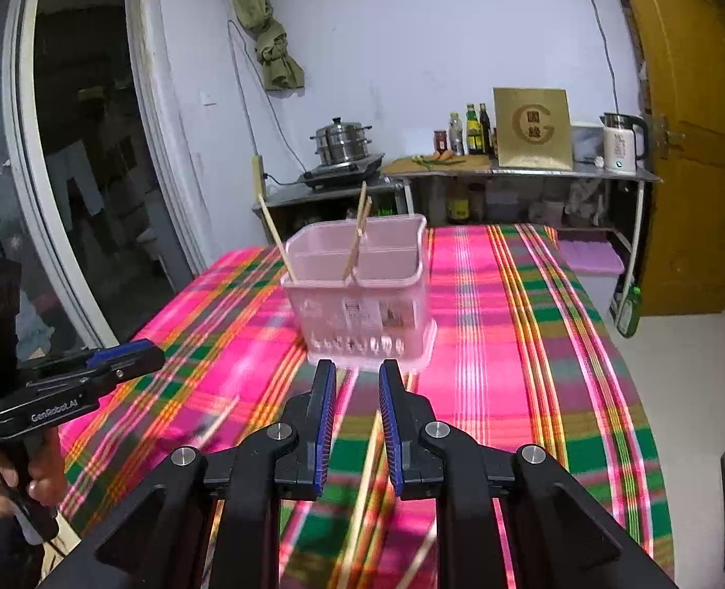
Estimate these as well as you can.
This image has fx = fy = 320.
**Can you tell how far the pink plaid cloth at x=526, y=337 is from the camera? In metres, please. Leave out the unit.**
0.330

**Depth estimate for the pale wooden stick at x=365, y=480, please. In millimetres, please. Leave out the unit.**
230

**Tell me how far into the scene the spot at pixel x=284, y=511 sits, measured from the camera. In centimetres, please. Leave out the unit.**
21.1

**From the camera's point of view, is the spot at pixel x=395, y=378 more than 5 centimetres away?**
yes

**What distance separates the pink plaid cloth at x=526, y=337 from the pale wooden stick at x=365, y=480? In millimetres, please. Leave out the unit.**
237

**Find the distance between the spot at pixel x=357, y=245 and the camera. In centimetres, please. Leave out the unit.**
30.8

